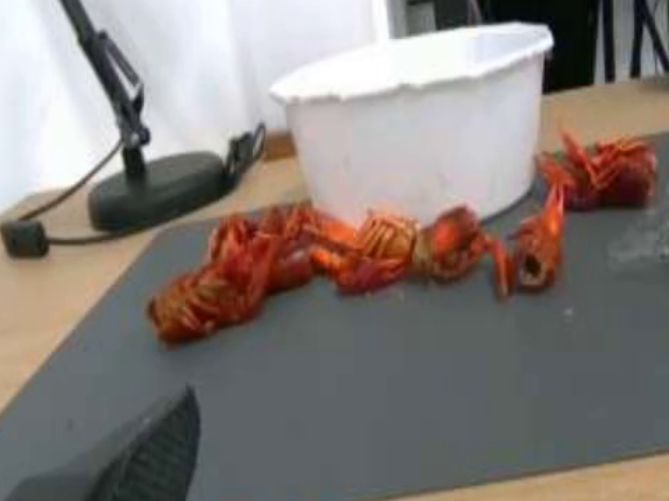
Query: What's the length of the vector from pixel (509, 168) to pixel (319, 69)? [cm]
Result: 21.1 centimetres
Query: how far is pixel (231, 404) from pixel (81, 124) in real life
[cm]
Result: 66.3 centimetres
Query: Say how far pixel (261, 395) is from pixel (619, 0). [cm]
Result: 243.4 centimetres
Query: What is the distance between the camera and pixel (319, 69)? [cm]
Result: 63.4 centimetres
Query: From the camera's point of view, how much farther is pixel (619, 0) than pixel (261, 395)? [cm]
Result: 205.3 centimetres
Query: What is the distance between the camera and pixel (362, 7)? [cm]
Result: 81.3 centimetres
